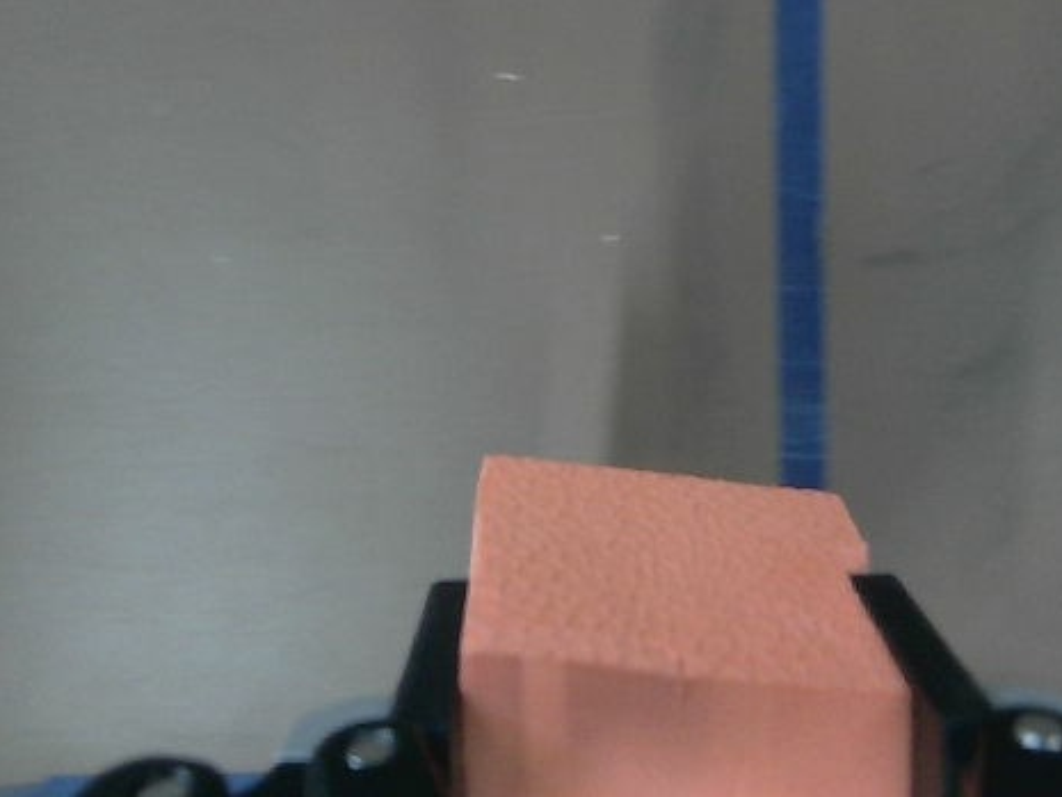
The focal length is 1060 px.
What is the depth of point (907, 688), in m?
0.13
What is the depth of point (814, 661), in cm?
13.2
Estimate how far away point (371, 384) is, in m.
0.23
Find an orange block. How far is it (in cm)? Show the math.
Location: (674, 642)
Endpoints: (464, 626), (873, 626)
Apparent size = 873 − 464 = 409 px
Real size ≈ 5.4 cm
Depth = focal length × real size / apparent size = 1060 × 5.4 / 409 = 14.0 cm
